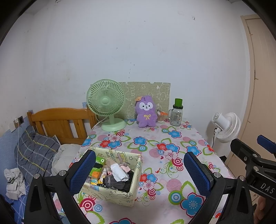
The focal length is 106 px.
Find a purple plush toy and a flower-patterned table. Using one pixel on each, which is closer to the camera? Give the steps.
Purple plush toy: at (146, 112), depth ≈ 70.3 cm
Flower-patterned table: at (172, 155), depth ≈ 46.4 cm
Depths: 46.4 < 70.3
Closer to the camera: flower-patterned table
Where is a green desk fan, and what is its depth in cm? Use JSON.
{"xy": [108, 107], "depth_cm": 56.7}
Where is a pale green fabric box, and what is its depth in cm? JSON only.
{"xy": [120, 192], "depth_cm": 20.8}
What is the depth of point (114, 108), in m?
0.588
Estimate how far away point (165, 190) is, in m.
0.298
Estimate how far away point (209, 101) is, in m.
0.801
